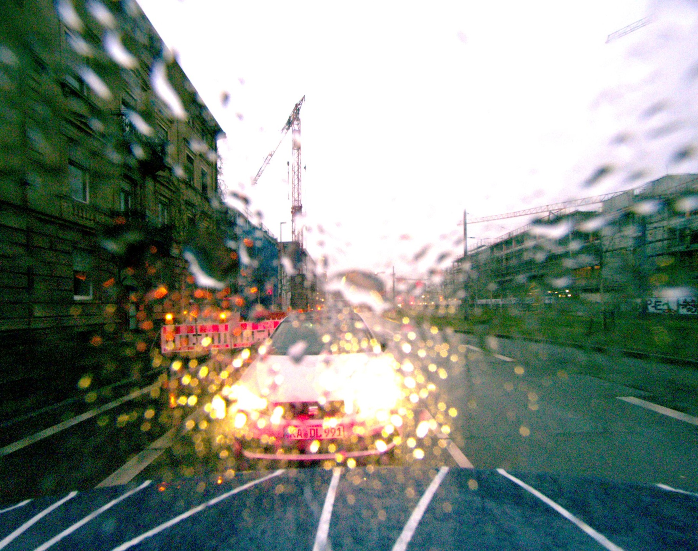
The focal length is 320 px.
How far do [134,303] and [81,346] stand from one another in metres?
4.50

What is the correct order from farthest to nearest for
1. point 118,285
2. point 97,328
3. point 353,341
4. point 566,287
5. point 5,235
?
point 566,287
point 118,285
point 97,328
point 5,235
point 353,341

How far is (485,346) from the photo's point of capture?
1110 centimetres

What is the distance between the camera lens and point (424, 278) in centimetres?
4313

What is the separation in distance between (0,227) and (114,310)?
4.79 metres

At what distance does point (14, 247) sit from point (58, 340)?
3.08 metres

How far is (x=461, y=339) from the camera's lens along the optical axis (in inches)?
510

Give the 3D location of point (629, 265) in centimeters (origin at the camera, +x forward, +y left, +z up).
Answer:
(5281, -4503, 116)

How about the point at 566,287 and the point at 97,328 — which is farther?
the point at 566,287

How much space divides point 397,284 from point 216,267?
44175 mm

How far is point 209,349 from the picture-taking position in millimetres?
10388

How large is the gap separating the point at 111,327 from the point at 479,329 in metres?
17.3

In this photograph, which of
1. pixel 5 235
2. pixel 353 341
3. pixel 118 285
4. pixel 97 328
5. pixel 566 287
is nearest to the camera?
pixel 353 341

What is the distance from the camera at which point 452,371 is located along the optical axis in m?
7.35

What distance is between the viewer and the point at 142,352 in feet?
31.9

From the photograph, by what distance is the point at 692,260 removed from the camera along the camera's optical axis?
47.0 m

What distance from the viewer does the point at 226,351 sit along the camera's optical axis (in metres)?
10.7

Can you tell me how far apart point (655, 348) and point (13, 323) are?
64.4ft

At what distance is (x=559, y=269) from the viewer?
67.1 m

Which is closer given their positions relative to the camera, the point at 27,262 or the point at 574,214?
the point at 27,262

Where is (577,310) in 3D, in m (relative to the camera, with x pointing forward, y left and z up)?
(46.11, -32.79, -5.20)

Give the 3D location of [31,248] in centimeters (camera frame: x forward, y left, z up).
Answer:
(939, 959, 77)

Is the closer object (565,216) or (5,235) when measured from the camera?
(5,235)
